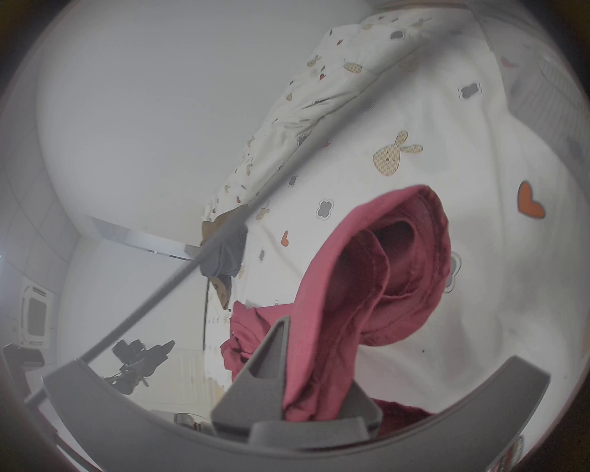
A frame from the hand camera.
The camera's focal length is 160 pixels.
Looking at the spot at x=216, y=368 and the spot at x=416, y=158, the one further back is the spot at x=216, y=368.
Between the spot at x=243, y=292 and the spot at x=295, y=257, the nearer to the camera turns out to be the spot at x=295, y=257.
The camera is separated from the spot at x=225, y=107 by 747 mm.
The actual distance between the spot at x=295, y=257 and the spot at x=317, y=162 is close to 243 mm.
